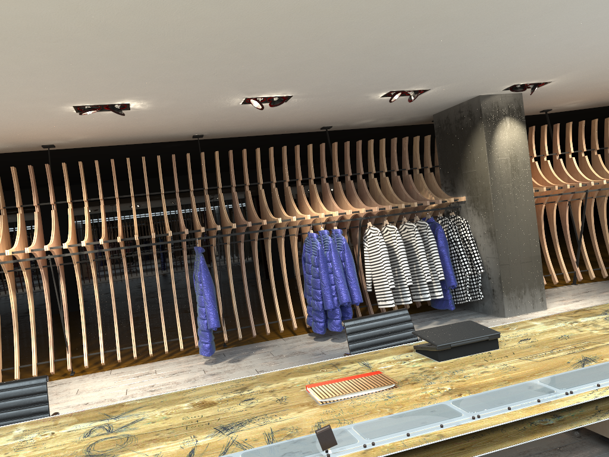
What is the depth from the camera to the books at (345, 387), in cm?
233.9
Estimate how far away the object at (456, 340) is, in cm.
274.4
